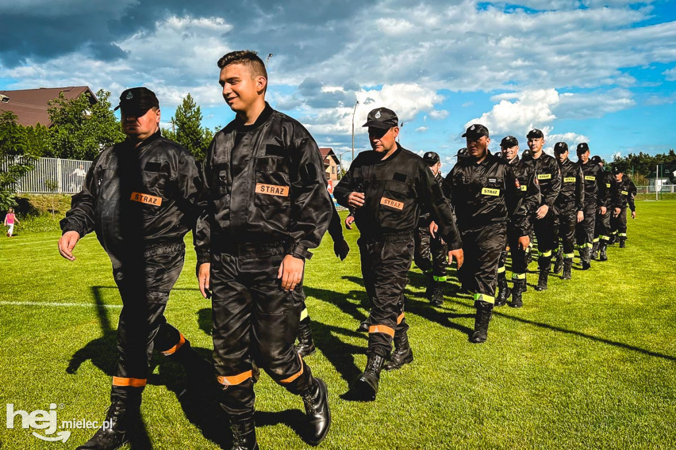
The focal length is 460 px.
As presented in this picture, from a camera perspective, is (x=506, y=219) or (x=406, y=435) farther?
(x=506, y=219)

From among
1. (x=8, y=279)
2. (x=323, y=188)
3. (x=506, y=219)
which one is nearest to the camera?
(x=323, y=188)

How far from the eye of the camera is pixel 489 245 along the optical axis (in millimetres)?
5625

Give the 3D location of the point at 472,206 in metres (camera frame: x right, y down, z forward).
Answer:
(1.68, -0.23, 5.75)

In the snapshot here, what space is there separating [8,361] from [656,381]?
20.4 feet

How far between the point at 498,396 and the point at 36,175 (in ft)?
89.3

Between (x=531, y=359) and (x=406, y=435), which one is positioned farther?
(x=531, y=359)

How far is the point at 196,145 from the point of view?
48.3m

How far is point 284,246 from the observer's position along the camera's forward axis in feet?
9.52

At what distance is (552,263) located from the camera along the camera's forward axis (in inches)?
439

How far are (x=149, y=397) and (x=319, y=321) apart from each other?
2.76 meters

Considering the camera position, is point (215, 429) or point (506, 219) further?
point (506, 219)

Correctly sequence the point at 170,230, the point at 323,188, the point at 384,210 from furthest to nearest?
the point at 384,210 → the point at 170,230 → the point at 323,188

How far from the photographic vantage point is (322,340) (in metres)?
5.40

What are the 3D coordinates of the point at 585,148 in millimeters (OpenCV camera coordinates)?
(5749, -1768, 10641)

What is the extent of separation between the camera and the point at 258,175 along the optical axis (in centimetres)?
284

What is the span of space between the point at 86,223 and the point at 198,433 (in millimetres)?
1735

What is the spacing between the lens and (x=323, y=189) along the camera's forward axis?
2.87m

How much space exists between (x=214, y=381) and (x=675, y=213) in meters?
32.7

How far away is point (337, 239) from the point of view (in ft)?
14.3

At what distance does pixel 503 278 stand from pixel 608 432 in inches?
159

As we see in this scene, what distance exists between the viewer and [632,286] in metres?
8.34

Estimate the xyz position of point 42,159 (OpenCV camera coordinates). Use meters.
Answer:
(-15.89, -3.53, 24.67)
